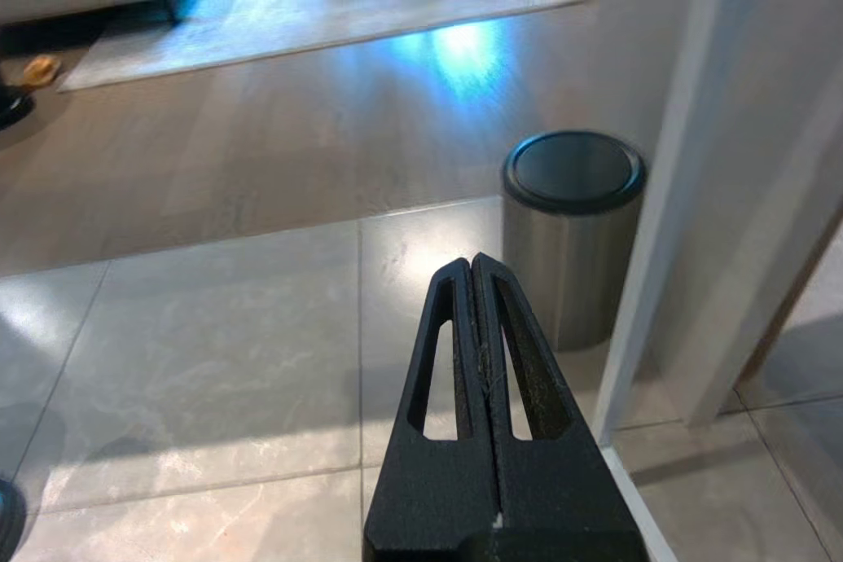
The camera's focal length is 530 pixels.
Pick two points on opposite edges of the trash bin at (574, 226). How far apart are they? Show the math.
Real size ≈ 34.6 cm
Edge pixels: (574, 131), (574, 349)
Size in pixels = 349 − 131 = 218 px
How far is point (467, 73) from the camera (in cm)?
155.5
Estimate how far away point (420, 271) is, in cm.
105.2
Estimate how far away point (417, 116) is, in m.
1.431
